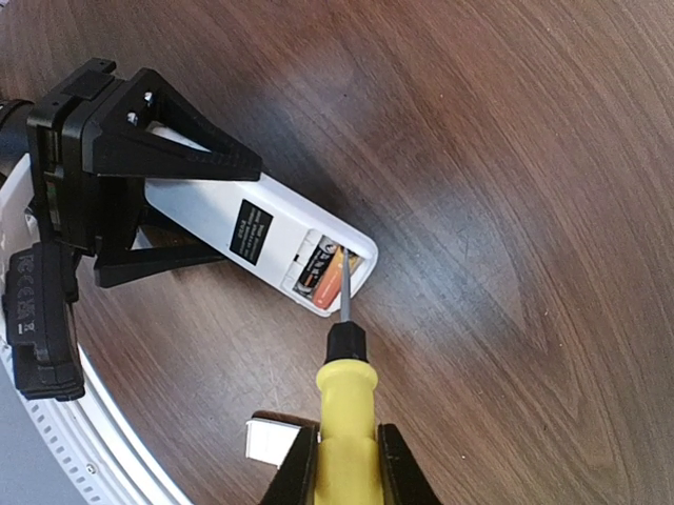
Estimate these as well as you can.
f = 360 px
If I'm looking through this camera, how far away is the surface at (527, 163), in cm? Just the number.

19.1

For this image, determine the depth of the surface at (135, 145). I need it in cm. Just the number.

11.5

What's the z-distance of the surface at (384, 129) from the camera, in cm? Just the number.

19.8

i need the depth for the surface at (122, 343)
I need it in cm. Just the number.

21.4

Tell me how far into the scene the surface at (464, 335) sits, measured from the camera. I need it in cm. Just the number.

19.5

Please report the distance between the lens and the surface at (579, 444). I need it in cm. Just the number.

18.7

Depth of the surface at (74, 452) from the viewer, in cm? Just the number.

22.0

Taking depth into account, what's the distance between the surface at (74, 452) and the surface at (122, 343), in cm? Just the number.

14.2

